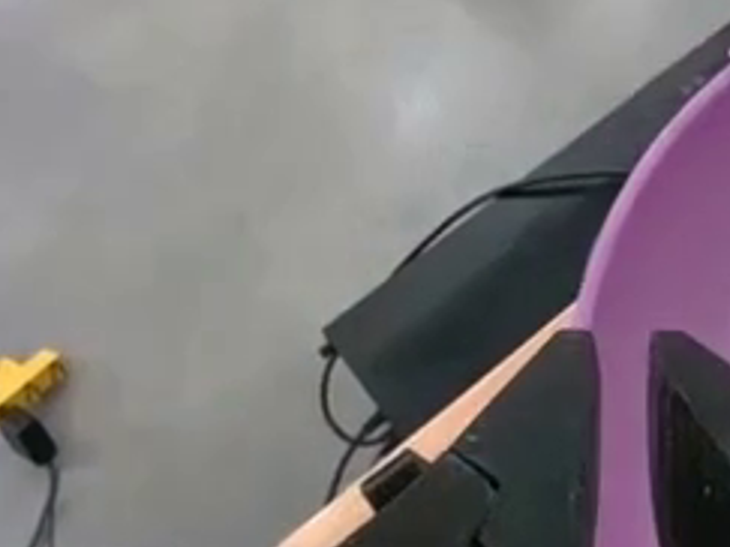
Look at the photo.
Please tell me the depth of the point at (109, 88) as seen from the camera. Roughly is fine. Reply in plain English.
The point at (109, 88) appears at a camera distance of 5 ft.
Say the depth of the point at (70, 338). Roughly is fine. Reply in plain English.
The range from the camera to the point at (70, 338) is 5 ft.
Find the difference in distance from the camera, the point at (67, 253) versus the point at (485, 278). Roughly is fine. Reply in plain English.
Depth-wise, the point at (67, 253) exceeds the point at (485, 278) by 2 ft.
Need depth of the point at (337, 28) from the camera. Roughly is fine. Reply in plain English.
The z-distance from the camera to the point at (337, 28) is 5 ft.
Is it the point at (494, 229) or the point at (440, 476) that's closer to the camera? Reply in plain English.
Of the point at (440, 476) and the point at (494, 229), the one nearer the lens is the point at (440, 476).
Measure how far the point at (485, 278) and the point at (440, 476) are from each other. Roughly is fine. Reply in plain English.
Measured point to point, the point at (485, 278) and the point at (440, 476) are 2 ft apart.
